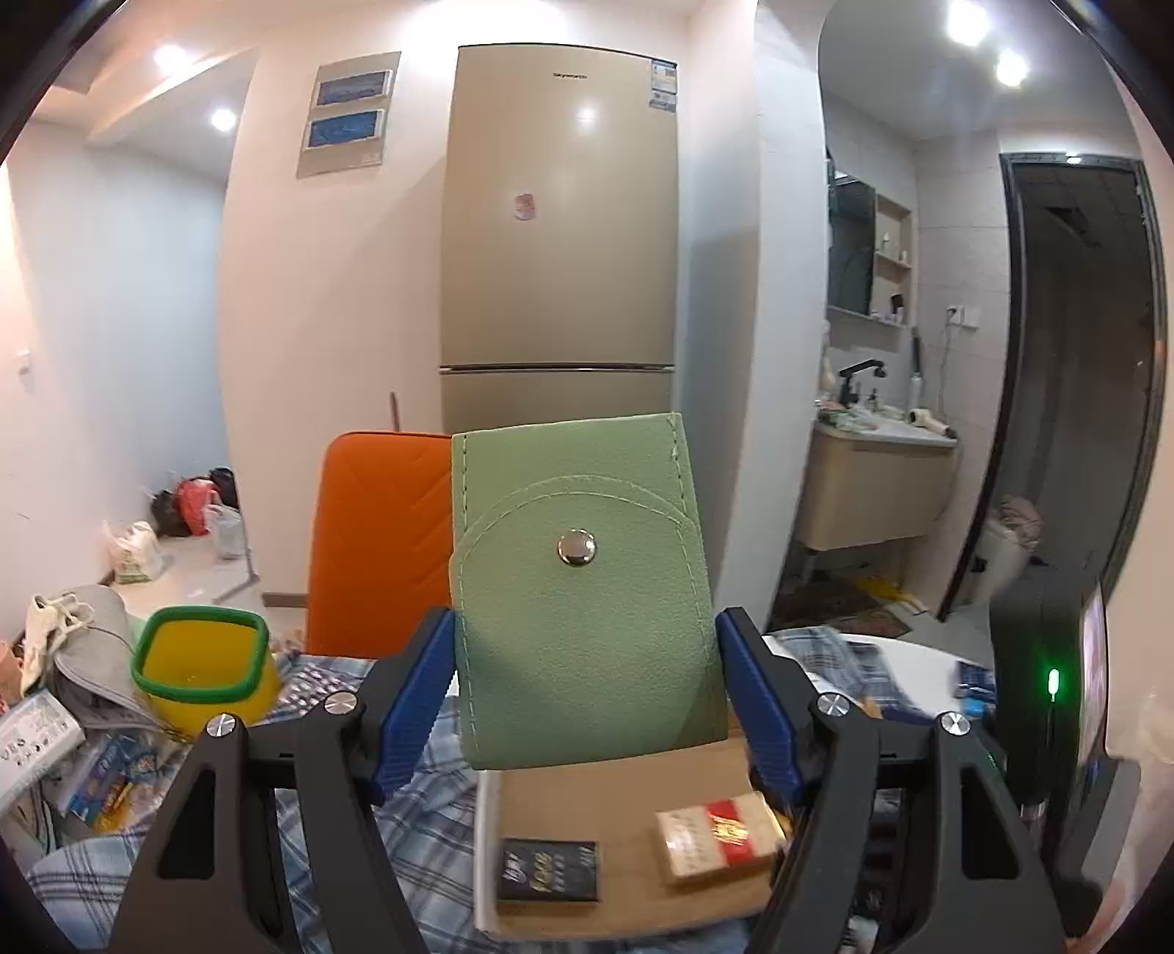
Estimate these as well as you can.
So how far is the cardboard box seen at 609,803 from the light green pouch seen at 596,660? ~26.2 cm.
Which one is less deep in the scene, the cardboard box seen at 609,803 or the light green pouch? The light green pouch.
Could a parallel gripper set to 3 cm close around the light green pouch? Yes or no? No.
